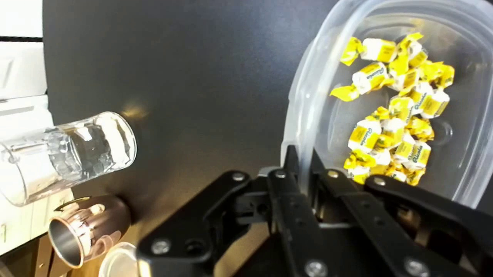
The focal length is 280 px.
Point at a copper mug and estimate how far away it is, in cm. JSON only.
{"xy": [89, 226], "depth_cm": 46.7}
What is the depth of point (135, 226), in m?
0.503
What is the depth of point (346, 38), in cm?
14.8
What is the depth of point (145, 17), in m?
0.360
